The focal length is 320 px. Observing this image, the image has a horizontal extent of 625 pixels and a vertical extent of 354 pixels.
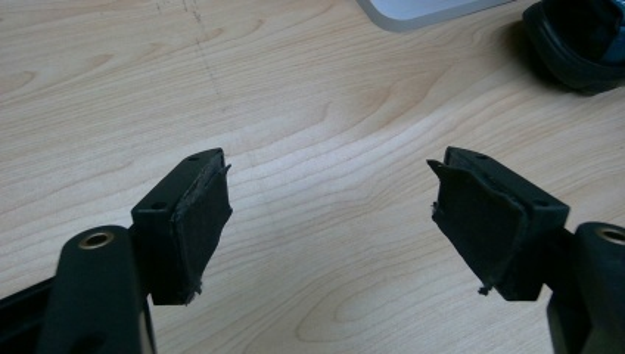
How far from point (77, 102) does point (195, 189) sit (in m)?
0.19

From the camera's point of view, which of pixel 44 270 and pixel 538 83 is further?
pixel 538 83

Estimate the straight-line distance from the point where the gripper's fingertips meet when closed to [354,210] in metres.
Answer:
0.09

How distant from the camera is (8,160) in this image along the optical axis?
0.19 m

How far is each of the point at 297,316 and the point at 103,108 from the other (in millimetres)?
182

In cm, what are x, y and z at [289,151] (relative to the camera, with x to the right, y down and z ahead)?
(-1.5, -1.7, 20.9)

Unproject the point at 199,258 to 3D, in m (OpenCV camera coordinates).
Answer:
(-0.030, 0.022, 0.084)

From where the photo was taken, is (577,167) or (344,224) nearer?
(344,224)

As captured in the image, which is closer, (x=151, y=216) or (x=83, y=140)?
(x=151, y=216)

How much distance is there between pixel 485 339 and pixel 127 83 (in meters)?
0.27

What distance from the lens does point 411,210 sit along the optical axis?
19.8cm

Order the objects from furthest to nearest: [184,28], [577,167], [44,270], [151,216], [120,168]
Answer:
1. [184,28]
2. [577,167]
3. [120,168]
4. [44,270]
5. [151,216]

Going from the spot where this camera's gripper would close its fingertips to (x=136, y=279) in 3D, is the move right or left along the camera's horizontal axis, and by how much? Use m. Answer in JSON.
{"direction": "left", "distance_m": 0.039}

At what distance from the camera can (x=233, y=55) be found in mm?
242

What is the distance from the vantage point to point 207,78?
0.23 meters

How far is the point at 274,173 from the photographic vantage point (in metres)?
0.20

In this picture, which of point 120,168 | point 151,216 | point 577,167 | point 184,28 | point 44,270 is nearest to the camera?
point 151,216

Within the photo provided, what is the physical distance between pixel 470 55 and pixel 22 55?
338mm

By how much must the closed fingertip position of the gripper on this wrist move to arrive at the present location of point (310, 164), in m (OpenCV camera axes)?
(-0.006, -0.004, 0.098)

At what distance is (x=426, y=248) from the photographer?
7.39 inches

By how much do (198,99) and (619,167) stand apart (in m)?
0.30

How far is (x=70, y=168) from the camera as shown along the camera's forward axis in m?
0.19

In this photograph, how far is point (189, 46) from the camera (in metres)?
0.24

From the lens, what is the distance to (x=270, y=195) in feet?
0.64

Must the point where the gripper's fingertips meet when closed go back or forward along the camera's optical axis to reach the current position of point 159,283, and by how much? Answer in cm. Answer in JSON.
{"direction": "back", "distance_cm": 3.0}

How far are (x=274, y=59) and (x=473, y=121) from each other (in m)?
0.15

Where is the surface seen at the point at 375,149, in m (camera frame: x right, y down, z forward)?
(0.042, -0.018, 0.215)
